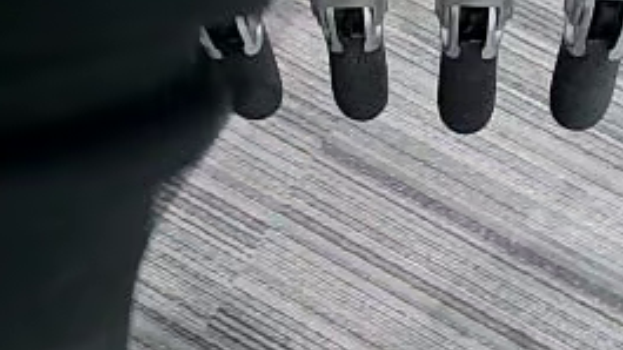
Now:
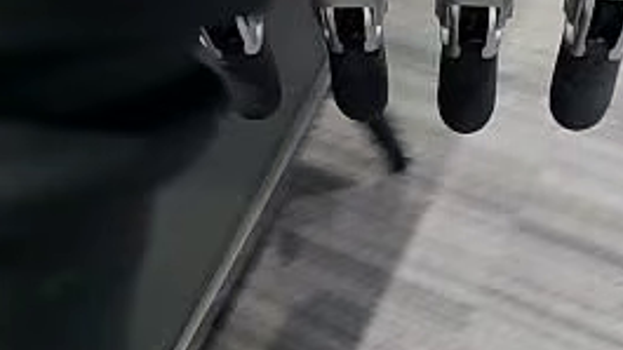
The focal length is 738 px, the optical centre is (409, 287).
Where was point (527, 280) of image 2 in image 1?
[323, 203]
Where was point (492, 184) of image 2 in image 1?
[299, 98]
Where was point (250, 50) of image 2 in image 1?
on the gripper
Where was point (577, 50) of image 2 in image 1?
on the gripper
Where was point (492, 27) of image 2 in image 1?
on the gripper
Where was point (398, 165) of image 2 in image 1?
hidden
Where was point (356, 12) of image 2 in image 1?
on the gripper
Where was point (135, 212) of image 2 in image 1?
on the gripper
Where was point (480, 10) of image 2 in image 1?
on the gripper
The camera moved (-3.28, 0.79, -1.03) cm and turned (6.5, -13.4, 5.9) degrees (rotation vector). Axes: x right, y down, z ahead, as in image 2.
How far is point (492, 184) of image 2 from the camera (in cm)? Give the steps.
In image 1: (299, 98)
Lens distortion: small
Corrected for the turn = (299, 98) rotated by (-6.5, 13.4, -5.9) degrees = (459, 190)
Parallax in x = 459 − 492 = -33 px
Pixels from centre = 459 − 409 = 50 px
Depth = (focal length × move right − pixels from centre × move ahead) ÷ parallax = (738 × (-3.28) − 50 × (-1.03)) ÷ (-33) = (-2420.64 − (-51.5)) ÷ (-33) = -2369.14 ÷ (-33) = 71.8 cm
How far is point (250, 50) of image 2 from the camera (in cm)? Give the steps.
In image 1: it moves with the camera, so can't triangulate
Depth ≈ 15.0 cm
